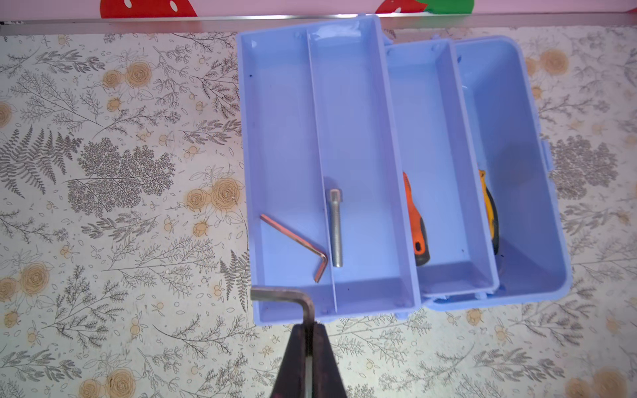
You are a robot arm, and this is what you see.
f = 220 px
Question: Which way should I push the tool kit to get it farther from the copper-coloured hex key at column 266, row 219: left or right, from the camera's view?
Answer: Right.

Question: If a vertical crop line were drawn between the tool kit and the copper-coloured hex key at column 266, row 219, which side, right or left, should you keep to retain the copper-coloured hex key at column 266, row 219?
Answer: Left.

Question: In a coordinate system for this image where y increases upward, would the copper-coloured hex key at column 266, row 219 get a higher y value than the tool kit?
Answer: No.

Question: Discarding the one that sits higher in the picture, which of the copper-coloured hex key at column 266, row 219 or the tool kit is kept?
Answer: The copper-coloured hex key.

